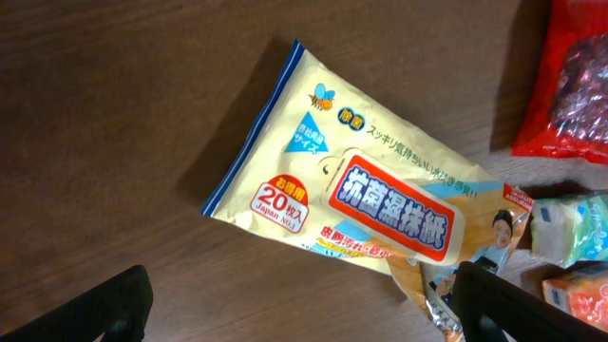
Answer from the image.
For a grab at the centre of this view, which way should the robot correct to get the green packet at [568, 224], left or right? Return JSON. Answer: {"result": "right"}
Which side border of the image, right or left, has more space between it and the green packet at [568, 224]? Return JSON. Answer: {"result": "left"}
